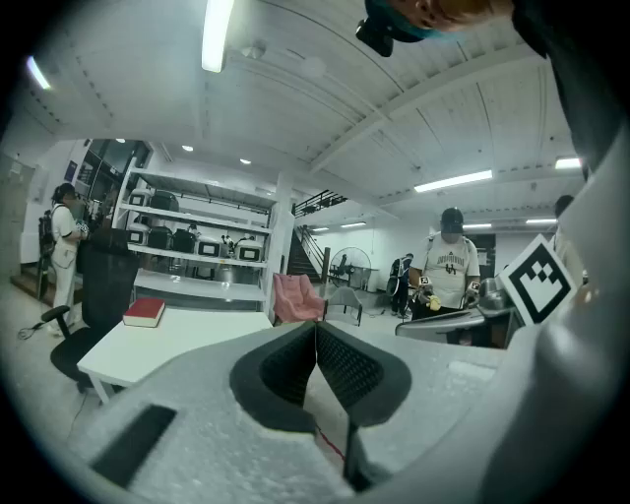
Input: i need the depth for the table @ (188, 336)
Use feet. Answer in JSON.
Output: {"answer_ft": 1.6}
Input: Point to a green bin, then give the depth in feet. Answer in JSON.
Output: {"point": null, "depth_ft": null}
